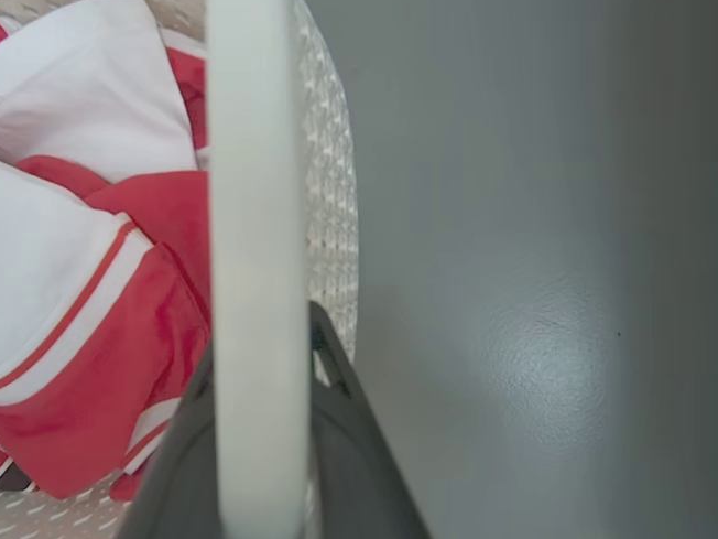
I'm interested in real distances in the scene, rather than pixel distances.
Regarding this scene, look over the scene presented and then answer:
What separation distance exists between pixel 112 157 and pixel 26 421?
9.9cm

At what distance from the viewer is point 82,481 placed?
0.173 meters

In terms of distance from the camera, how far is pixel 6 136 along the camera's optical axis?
0.174 m

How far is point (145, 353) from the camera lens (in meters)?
0.168

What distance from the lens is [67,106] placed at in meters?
0.173

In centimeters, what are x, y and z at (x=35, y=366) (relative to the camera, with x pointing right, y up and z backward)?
(-10.7, -3.3, -16.4)

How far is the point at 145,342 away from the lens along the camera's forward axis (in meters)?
0.167

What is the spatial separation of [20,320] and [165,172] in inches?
2.74

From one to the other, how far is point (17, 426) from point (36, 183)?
0.086 m

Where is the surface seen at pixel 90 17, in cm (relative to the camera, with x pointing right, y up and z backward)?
(-8.9, 8.5, -16.7)

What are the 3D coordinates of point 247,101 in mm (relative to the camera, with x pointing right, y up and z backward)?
(-13, 21, -65)

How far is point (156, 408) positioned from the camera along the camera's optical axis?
17.6 cm

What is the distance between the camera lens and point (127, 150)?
0.593ft

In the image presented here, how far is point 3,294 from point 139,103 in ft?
0.263

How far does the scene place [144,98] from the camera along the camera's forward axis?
0.177 meters

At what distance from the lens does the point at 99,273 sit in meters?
0.163
